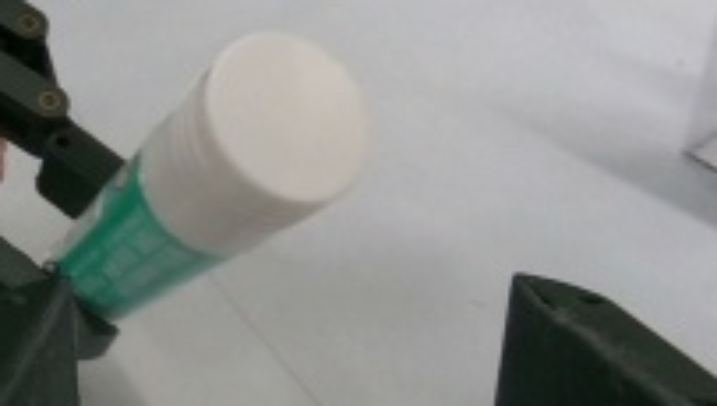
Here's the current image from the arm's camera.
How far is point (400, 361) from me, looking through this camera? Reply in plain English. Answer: Roughly 23.5 cm.
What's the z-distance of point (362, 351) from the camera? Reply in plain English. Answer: The camera is 23.9 cm from point (362, 351).
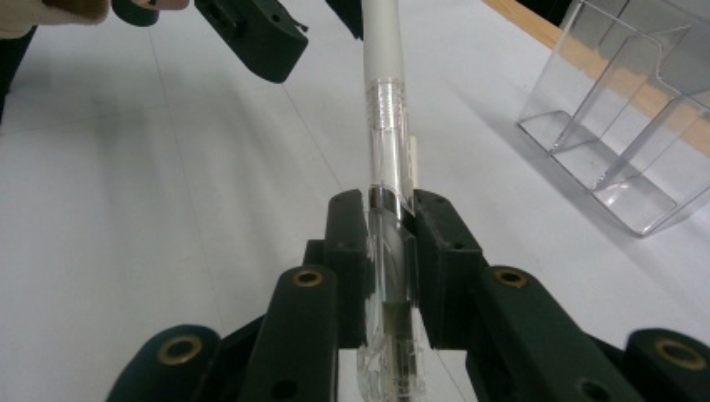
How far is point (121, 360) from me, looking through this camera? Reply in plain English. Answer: Roughly 16.5 cm.
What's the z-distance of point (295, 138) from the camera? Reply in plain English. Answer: The camera is 27.0 cm from point (295, 138).
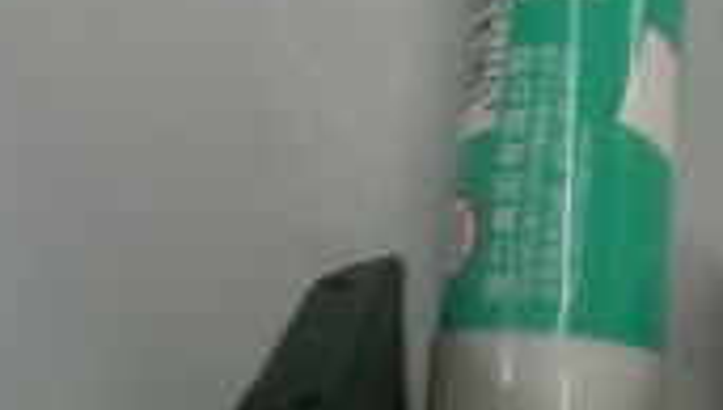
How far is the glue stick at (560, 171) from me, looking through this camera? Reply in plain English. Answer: Roughly 9.3 cm.
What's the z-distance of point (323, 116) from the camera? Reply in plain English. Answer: The camera is 12.8 cm from point (323, 116).
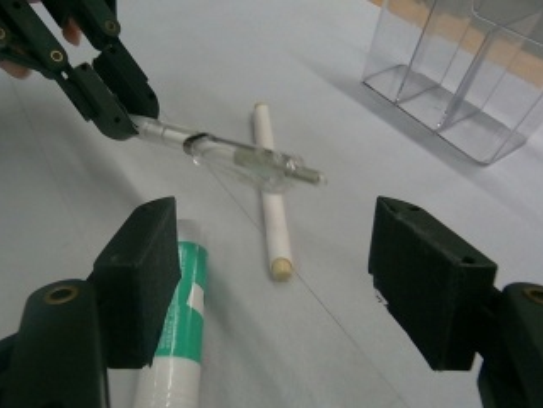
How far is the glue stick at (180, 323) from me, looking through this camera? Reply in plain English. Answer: Roughly 15.7 cm.
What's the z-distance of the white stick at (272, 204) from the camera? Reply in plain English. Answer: The camera is 22.1 cm from the white stick at (272, 204).
